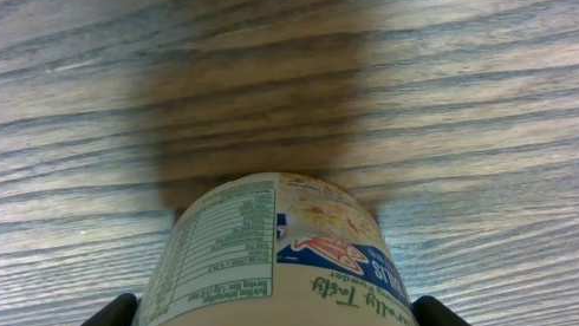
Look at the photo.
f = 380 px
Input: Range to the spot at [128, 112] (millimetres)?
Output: Roughly 101 mm from the viewpoint.
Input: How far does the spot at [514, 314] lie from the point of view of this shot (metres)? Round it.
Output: Roughly 0.14 m.
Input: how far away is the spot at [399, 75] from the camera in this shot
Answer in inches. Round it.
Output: 4 in.
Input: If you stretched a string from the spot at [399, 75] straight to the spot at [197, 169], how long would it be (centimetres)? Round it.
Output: I'd say 6 cm.
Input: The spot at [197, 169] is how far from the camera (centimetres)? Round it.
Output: That's 11 cm.
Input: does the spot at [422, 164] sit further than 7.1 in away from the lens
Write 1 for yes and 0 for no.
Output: 0
